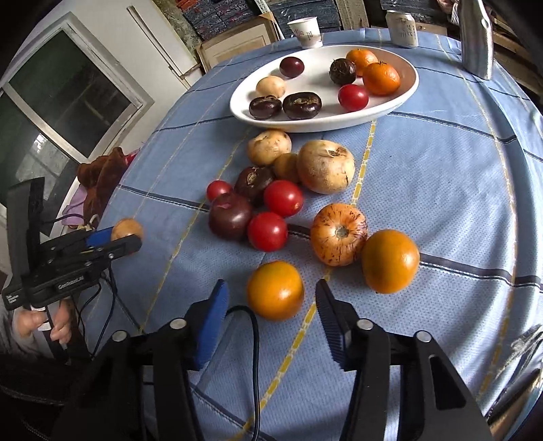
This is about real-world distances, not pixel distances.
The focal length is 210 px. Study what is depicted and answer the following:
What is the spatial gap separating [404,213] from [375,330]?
10.2cm

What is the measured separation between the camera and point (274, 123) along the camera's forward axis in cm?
17.9

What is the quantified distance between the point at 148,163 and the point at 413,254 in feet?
1.477

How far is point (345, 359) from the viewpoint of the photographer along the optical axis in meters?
0.063

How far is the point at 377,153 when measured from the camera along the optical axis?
16.6cm

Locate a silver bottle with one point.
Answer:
(477, 37)

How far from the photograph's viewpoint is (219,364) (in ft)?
0.458

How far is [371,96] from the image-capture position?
0.190 metres

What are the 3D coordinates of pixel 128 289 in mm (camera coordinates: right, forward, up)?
(-196, 226, -79)

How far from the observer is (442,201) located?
124 millimetres

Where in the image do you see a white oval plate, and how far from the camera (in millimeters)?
(325, 118), 156 millimeters

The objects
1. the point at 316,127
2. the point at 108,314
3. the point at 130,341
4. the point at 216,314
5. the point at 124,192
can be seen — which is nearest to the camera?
the point at 130,341

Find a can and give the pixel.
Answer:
(401,32)

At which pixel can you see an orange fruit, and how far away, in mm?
(275,289), 116 mm

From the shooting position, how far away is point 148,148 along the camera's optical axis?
0.397 metres

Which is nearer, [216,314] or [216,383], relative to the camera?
[216,314]

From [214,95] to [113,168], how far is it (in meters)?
0.499

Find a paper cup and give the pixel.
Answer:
(305,32)

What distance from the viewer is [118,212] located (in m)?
0.331

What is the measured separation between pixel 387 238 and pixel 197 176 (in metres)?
0.236

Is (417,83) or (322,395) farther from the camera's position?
(417,83)

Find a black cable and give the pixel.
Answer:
(256,342)

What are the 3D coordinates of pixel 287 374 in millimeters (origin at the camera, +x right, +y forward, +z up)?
(10, 119, -98)
